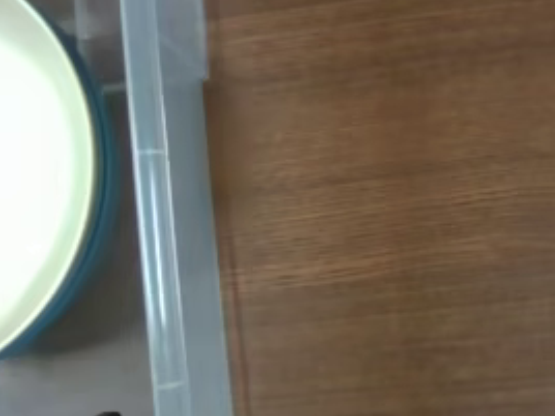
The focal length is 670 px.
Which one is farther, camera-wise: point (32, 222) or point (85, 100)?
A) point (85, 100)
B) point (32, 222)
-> B) point (32, 222)
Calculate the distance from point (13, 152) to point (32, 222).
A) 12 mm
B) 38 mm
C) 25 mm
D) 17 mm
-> B) 38 mm
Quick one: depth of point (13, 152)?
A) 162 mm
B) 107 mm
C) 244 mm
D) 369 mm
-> D) 369 mm
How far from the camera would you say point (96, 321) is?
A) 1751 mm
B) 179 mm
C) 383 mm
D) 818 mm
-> C) 383 mm
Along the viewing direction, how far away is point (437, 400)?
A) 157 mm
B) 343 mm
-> B) 343 mm
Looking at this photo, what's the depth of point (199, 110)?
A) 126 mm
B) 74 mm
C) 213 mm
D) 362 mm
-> D) 362 mm
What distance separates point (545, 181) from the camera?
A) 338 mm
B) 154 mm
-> A) 338 mm
